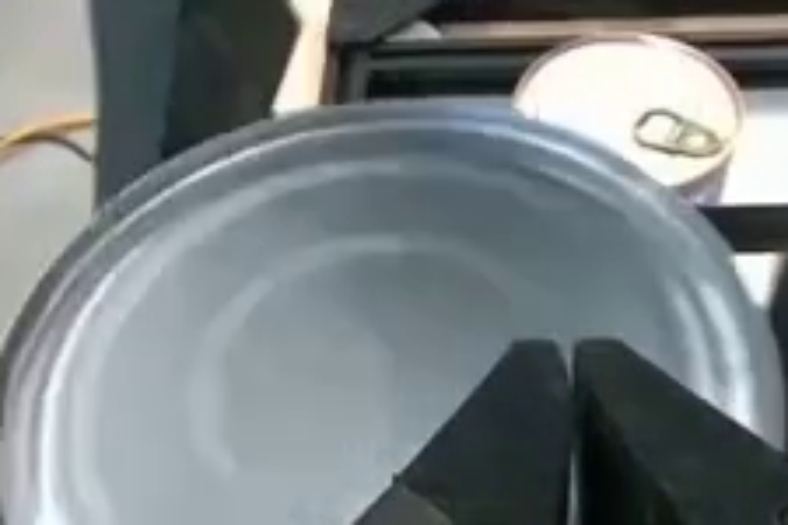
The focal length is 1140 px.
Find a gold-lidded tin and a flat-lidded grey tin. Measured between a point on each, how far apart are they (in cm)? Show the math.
Gold-lidded tin: at (632, 89), depth ≈ 43.0 cm
Flat-lidded grey tin: at (302, 281), depth ≈ 13.0 cm
Difference in the image plane ≈ 9.5 cm
Depth difference = 43.0 − 13.0 = 30.0 cm
Distance = √(difference in the image plane² + depth difference²) = √(9.5² + 30.0²) = 31.5 cm
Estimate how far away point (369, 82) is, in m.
0.492
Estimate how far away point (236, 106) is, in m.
0.168
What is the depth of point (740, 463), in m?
0.077
